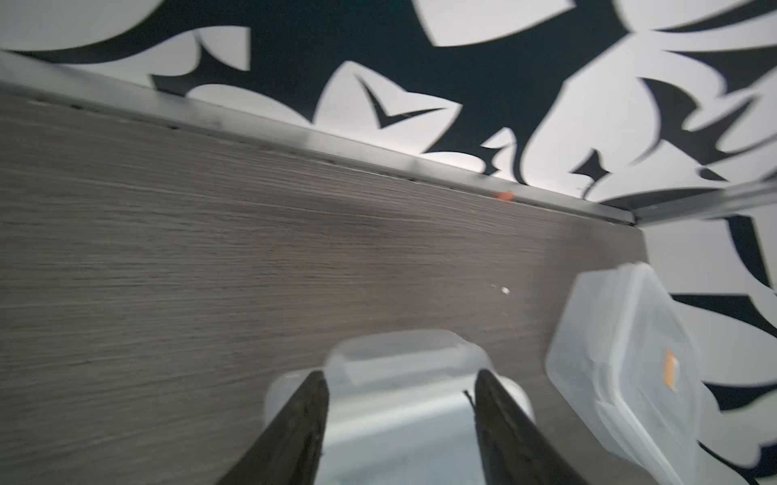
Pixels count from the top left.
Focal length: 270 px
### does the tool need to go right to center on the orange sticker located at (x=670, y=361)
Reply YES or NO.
YES.

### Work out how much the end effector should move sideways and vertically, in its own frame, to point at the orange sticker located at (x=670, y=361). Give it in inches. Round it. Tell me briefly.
Move 13 in to the right and 7 in down.

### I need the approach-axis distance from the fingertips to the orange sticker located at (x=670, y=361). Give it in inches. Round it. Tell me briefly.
Roughly 6 in.

